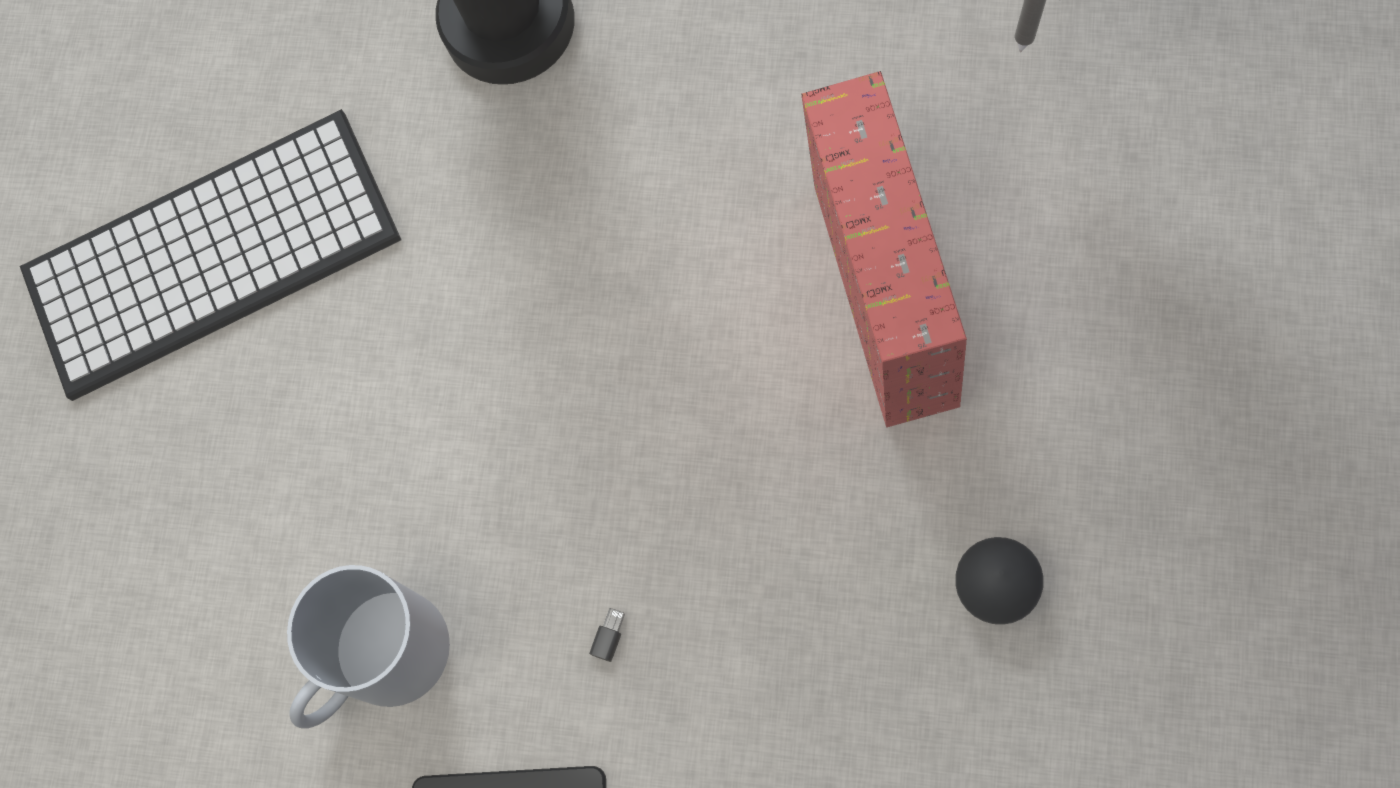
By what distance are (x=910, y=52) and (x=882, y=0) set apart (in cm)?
5.4

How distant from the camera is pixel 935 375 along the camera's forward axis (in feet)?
3.804

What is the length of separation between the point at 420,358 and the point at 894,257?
0.417 meters

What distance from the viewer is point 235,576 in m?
1.290

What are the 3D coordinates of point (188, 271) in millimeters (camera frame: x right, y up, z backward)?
(-422, 101, -1352)

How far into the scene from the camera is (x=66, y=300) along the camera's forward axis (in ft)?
4.458

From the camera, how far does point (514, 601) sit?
1.256m

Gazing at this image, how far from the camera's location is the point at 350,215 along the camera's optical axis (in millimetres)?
1349

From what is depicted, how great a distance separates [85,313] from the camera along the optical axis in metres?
1.353

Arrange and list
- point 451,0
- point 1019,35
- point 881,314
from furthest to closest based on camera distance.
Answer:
point 451,0 > point 1019,35 > point 881,314

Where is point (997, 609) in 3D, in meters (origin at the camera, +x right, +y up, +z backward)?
(0.210, -0.152, -1.158)

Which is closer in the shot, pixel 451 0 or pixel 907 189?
pixel 907 189

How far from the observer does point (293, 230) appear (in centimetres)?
135.1

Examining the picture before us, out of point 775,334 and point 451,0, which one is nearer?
point 775,334

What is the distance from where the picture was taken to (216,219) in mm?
1365

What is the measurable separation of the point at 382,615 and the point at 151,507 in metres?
0.218

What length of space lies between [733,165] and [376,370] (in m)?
0.334
